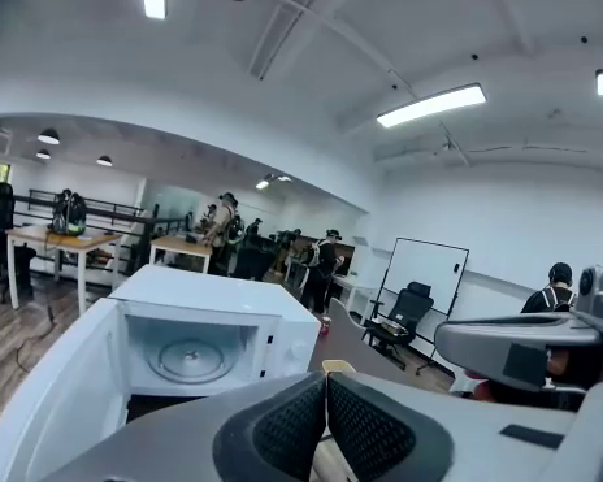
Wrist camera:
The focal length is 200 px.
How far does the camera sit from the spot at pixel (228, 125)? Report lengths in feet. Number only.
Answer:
8.0
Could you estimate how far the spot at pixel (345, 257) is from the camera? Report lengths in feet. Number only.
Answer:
12.7
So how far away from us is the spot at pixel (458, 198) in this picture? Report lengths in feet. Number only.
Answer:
7.6
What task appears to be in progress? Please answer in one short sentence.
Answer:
The gripper appears to be working at a table with an open microwave, though the exact task is unclear.
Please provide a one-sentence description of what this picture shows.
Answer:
A wide-angle view from a gripper shows an open white microwave on a grey table, in a bright white room with several people, desks, an office chair and a whiteboard.
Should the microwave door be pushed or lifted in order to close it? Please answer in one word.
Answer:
Pushed
